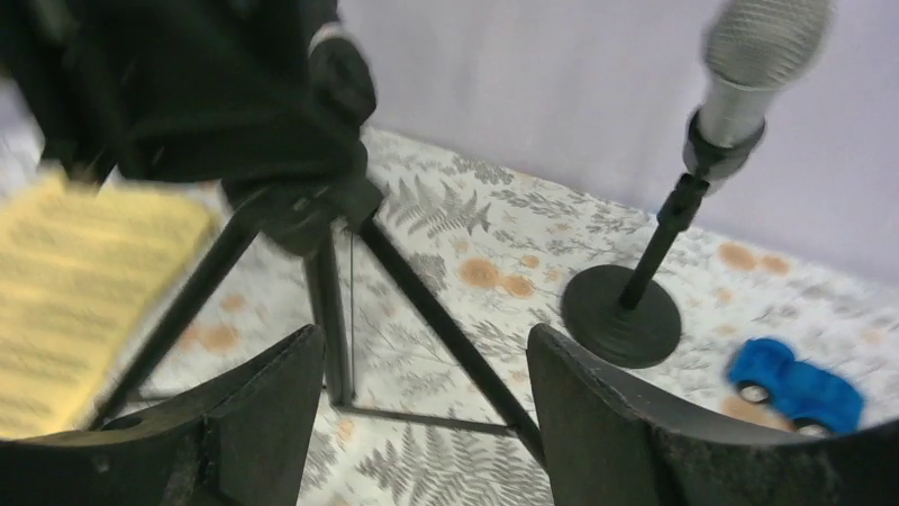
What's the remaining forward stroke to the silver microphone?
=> 128 mm
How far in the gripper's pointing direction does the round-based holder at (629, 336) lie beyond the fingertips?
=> 155 mm
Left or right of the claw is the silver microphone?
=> right
